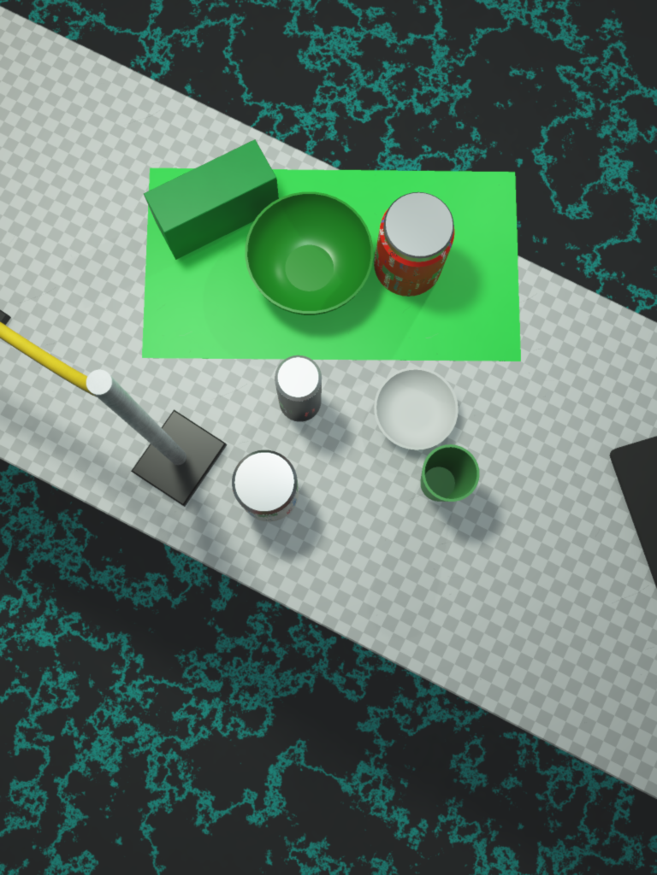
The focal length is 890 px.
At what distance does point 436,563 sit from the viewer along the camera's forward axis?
1090mm

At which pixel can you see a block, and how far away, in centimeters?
[213, 198], 106.8 centimeters

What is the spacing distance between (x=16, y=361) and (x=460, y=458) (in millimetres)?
571

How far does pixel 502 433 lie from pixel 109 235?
1.869ft

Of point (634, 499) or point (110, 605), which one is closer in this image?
point (634, 499)

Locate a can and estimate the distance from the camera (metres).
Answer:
(266,485), 0.992 metres

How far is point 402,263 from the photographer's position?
103.5 cm

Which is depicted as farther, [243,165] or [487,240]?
[487,240]

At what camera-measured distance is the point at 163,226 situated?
106.2 centimetres

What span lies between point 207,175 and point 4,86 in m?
0.34

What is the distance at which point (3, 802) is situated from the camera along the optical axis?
5.690 feet

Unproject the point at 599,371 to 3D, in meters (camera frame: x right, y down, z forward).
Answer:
(0.347, -0.085, 1.133)

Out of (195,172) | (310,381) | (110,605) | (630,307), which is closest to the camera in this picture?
(310,381)

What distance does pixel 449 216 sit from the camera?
3.361 feet

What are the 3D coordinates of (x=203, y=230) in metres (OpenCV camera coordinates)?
(-0.157, -0.260, 1.108)

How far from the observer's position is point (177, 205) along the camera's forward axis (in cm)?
106.6

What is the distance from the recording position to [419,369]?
3.624 feet

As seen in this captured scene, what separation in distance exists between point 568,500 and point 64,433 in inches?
25.04

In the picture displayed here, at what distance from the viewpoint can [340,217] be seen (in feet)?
3.70
